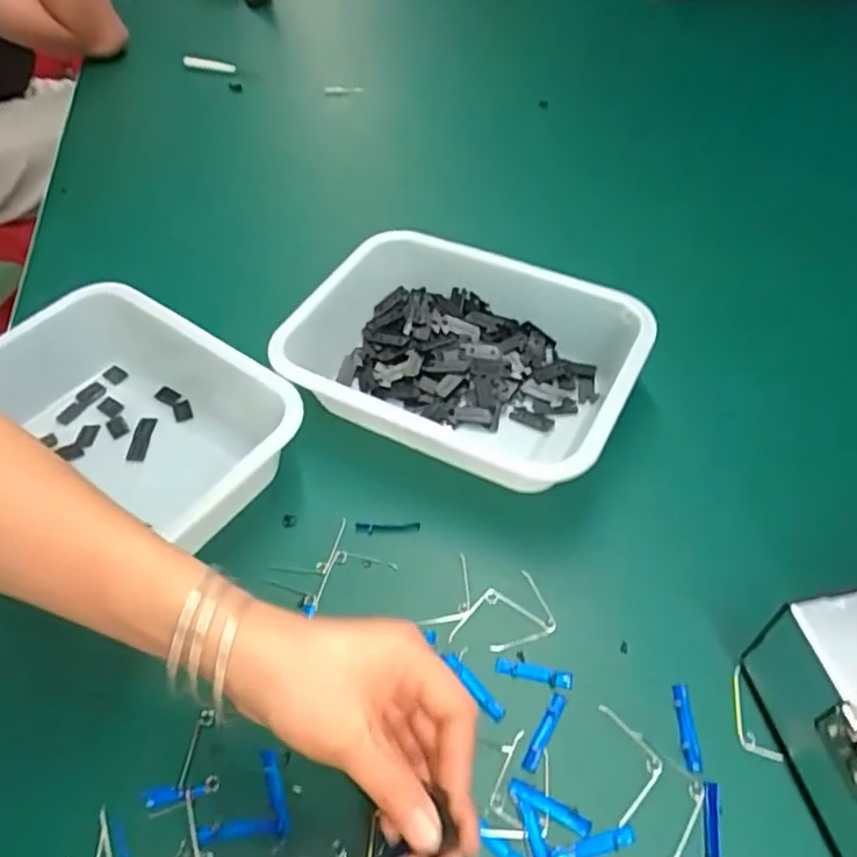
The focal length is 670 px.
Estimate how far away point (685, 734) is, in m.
0.361
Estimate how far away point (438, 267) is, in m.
0.468
